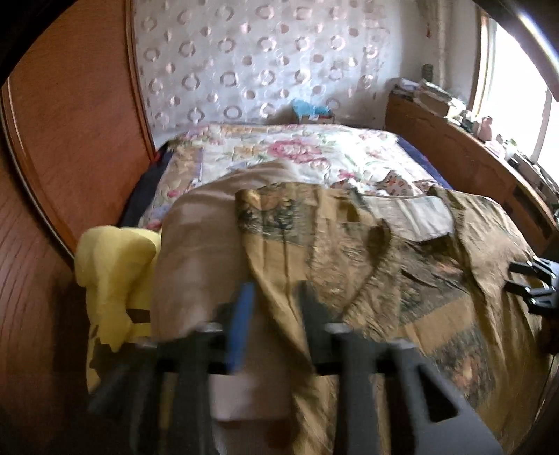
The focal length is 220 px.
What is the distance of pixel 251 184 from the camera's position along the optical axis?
21.8 cm

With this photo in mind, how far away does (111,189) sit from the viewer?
0.570 m

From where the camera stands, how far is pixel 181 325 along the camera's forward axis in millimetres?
140

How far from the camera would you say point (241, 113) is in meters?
1.635

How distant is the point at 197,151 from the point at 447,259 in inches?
38.38

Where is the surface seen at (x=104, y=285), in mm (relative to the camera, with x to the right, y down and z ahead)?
(-234, 67, 226)

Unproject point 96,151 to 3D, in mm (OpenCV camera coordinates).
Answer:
(-551, -266, 464)

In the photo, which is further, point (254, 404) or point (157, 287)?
point (157, 287)

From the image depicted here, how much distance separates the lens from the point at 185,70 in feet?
4.077

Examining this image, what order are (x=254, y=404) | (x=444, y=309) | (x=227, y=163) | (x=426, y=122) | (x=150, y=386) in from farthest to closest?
(x=426, y=122) > (x=227, y=163) > (x=444, y=309) > (x=254, y=404) > (x=150, y=386)

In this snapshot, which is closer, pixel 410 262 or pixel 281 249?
pixel 281 249

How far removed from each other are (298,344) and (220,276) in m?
0.078

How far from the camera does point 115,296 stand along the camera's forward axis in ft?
0.752

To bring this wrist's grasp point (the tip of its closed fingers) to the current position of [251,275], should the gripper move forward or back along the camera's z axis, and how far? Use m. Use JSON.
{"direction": "forward", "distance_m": 0.029}

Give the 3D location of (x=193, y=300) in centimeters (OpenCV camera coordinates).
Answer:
(-6.2, 4.9, 15.3)

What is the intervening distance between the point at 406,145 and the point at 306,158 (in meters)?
0.783

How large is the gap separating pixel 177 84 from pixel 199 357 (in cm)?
194.0

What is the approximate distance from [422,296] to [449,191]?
0.261 m

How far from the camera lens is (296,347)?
4.90 inches

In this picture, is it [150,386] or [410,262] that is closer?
[150,386]

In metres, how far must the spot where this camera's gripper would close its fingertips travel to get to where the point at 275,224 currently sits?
0.070

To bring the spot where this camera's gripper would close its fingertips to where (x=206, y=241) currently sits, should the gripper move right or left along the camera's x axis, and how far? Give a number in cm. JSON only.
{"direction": "left", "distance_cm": 5.9}

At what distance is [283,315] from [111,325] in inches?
9.18

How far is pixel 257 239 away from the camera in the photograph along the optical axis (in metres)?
0.170

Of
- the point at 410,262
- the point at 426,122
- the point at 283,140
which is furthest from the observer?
the point at 426,122

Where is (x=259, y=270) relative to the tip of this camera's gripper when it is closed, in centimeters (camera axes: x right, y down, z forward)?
(-1.0, -1.0, 2.7)

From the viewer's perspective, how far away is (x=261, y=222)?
7.13 inches
